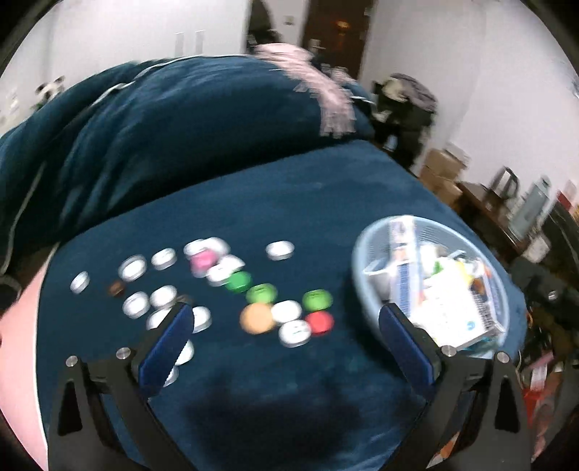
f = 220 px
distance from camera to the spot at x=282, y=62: 57 centimeters.
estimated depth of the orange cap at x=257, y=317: 25 centimeters.
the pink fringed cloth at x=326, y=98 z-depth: 57 centimeters.
